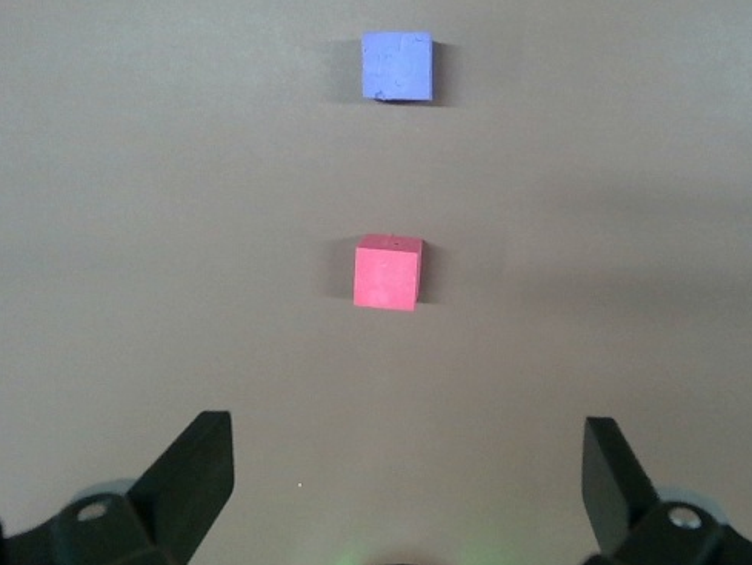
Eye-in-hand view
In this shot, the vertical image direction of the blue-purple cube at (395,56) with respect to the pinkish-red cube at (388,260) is up.
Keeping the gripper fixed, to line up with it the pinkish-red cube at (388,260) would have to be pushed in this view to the right.
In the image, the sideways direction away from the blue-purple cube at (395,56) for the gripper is right.
